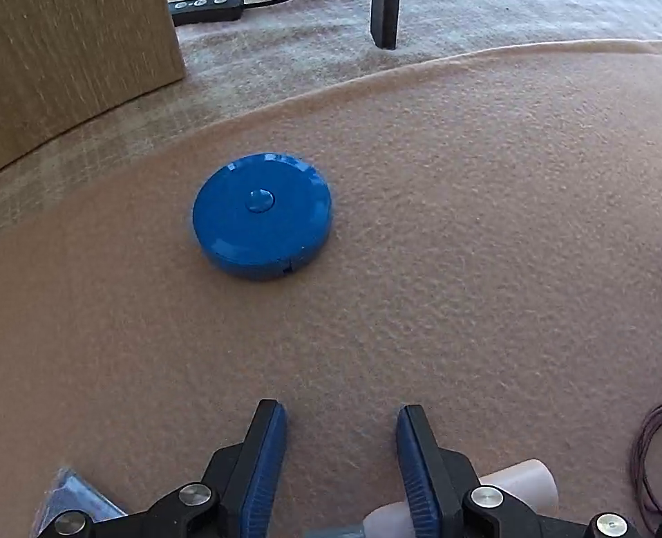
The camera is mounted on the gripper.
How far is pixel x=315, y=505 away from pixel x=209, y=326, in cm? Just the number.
6.8

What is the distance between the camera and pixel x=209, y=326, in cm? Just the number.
14.0

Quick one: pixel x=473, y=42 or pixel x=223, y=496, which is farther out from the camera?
pixel x=473, y=42

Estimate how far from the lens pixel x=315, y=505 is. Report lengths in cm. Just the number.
11.2

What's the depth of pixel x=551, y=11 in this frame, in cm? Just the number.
27.3

